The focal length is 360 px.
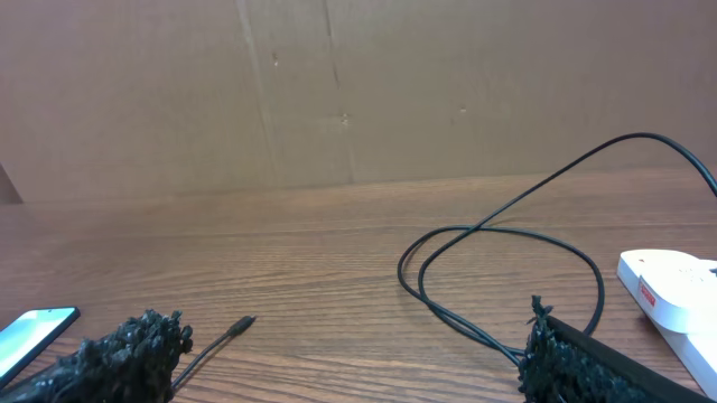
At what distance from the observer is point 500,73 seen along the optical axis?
1.761 ft

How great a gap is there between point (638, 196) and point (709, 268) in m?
0.239

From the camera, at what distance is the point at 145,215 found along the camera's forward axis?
677 millimetres

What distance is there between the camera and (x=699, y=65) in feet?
1.586

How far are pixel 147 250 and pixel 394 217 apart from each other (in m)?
0.378

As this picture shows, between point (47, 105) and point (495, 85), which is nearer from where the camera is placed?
point (495, 85)

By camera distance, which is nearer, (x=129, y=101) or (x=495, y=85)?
(x=495, y=85)

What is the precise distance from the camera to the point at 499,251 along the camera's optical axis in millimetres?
418

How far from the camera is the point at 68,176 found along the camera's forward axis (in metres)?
0.794

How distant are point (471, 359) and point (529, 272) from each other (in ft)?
0.433

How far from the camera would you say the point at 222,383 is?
31.1 centimetres

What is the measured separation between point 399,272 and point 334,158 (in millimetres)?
301

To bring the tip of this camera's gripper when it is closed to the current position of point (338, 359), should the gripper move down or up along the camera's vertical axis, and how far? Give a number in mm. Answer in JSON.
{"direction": "down", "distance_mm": 105}

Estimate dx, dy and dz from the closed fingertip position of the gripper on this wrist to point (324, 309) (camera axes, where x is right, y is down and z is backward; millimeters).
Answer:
(-32, 79, -280)

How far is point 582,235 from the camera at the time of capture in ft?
1.379

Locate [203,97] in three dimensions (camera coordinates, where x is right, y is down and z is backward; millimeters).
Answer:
(-273, -183, -651)

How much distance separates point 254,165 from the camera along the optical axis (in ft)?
2.257

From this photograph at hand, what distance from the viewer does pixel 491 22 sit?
0.512 m

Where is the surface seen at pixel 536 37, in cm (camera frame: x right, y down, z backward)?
(25.5, -22.9, -50.8)

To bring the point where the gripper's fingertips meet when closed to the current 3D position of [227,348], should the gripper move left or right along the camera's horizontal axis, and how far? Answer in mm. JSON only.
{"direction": "left", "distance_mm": 121}

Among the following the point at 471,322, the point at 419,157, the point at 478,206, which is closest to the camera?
the point at 471,322

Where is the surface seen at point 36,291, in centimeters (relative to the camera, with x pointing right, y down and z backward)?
(-43.6, 12.6, -49.2)

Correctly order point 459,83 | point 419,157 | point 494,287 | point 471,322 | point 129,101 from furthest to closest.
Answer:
point 129,101
point 419,157
point 459,83
point 494,287
point 471,322

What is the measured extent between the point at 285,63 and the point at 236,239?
11.59 inches

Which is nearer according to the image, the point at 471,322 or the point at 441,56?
the point at 471,322

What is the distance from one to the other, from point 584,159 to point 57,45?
0.931 m

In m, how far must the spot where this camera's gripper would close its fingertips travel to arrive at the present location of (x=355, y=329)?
0.263
